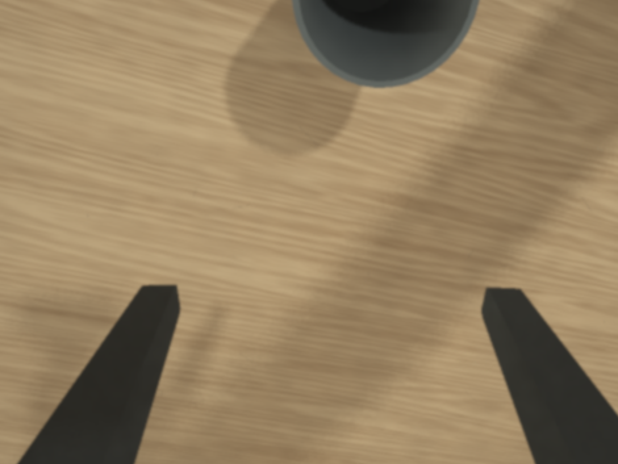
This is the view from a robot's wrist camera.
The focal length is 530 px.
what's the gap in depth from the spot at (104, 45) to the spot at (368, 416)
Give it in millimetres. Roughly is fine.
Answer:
~188 mm
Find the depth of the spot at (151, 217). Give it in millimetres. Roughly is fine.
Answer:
~404 mm
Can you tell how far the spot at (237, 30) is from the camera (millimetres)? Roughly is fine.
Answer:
~333 mm
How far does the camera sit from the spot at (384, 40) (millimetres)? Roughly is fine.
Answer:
~279 mm
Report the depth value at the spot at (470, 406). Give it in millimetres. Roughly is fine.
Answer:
~521 mm
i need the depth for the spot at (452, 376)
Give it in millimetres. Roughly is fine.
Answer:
~498 mm
